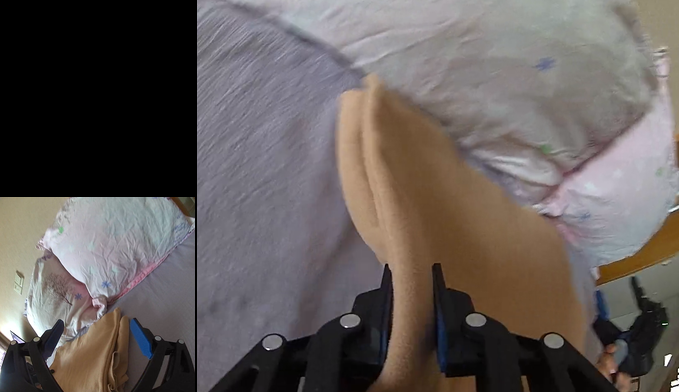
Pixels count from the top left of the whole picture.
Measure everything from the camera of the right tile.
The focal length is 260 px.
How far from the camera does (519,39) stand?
0.202m

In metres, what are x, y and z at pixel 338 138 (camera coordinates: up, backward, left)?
(0.041, -0.166, 0.068)

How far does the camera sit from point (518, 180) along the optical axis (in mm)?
375

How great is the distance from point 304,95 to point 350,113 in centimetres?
4.0

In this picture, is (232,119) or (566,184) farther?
(566,184)

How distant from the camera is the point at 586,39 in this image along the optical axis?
211 mm

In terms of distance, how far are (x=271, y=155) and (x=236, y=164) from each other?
0.93 inches

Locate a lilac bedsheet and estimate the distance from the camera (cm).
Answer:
(207,154), 9.3 cm

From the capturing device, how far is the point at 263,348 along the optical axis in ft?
0.176

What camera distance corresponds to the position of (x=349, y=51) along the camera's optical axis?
20.0cm

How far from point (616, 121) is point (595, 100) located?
102mm

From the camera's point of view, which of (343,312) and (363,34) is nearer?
(343,312)

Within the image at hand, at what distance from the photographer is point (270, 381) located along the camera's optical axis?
0.043 meters

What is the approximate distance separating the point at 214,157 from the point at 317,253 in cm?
8.0

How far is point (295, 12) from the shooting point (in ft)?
0.528

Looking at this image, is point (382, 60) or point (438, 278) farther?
point (382, 60)

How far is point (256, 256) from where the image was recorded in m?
0.098

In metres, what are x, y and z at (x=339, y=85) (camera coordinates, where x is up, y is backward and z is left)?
(0.096, -0.193, 0.081)
